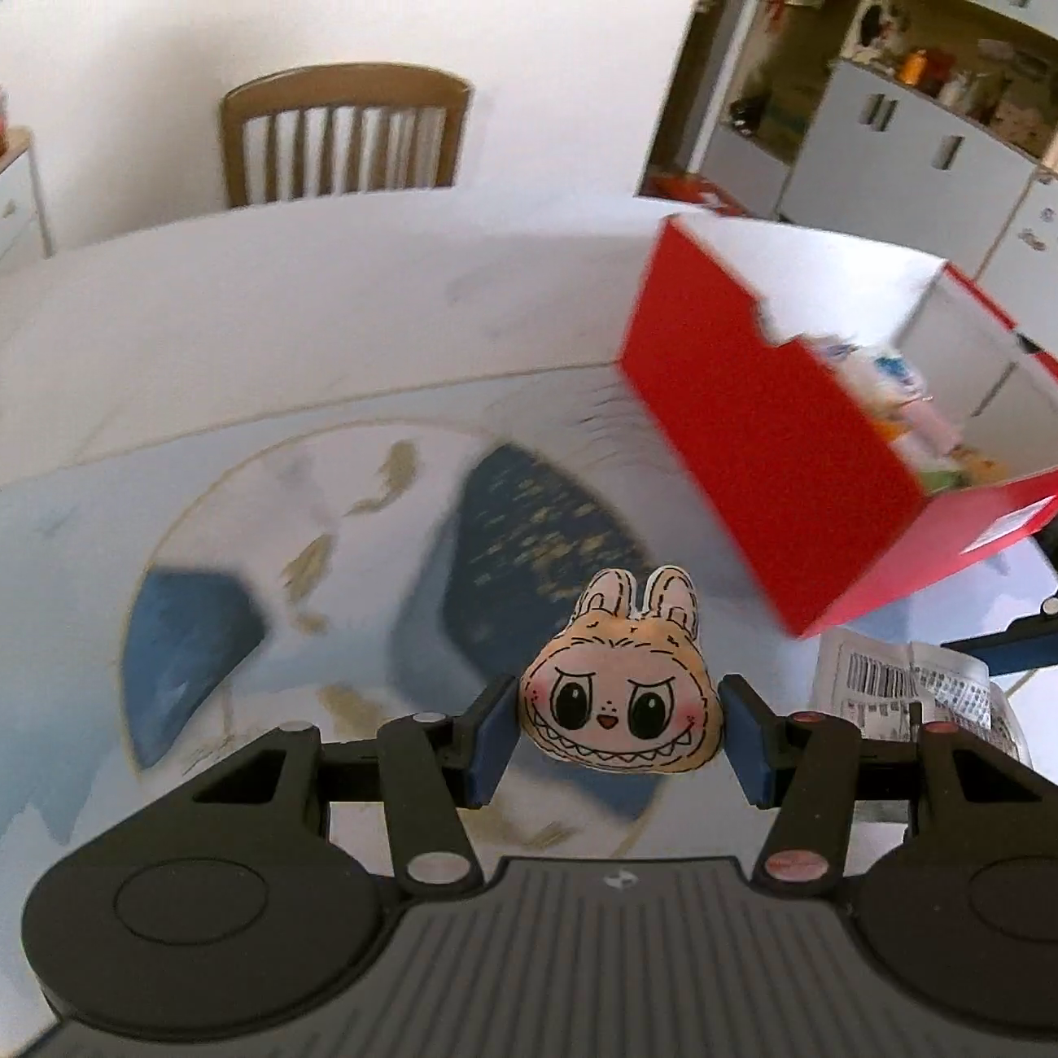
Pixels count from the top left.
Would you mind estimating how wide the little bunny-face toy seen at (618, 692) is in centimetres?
4.2cm.

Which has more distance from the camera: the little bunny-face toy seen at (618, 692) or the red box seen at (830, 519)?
The red box.

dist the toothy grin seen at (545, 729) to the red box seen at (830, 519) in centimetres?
15.8cm.

